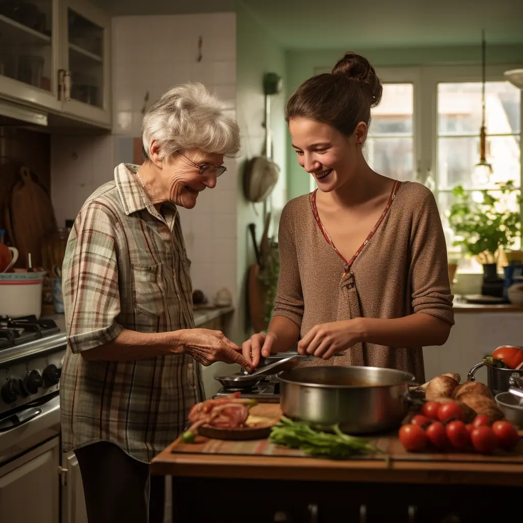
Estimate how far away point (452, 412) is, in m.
1.222
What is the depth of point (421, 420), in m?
1.190
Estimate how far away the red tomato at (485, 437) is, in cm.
114.7
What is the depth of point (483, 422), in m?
1.182
